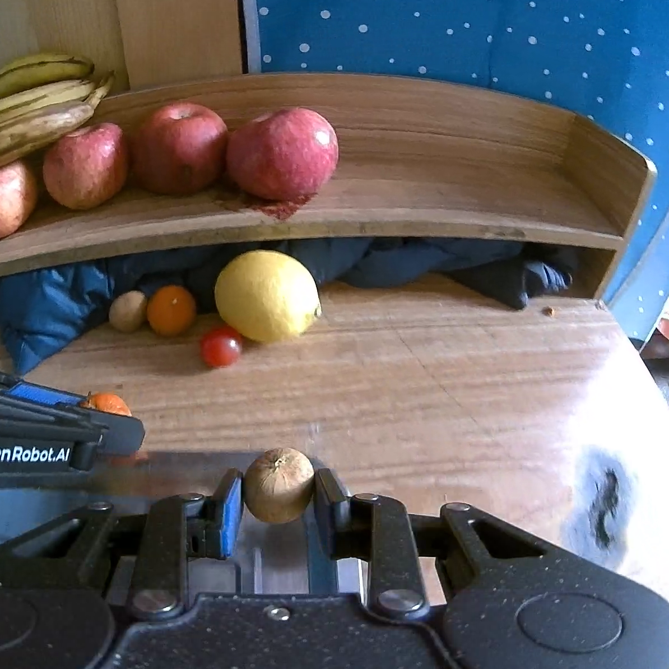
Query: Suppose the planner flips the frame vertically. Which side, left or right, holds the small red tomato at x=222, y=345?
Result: Left.
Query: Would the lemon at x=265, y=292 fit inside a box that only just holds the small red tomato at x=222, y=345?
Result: No.
